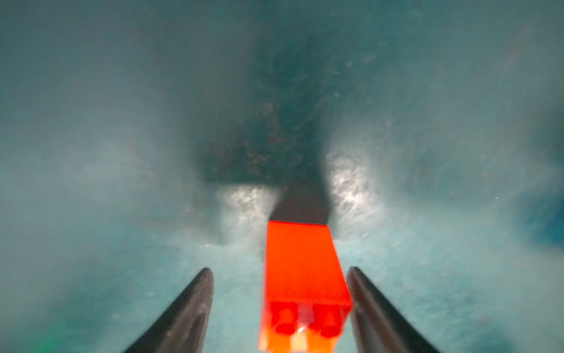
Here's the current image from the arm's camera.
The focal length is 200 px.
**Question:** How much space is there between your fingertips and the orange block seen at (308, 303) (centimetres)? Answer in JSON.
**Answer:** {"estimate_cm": 3.1}

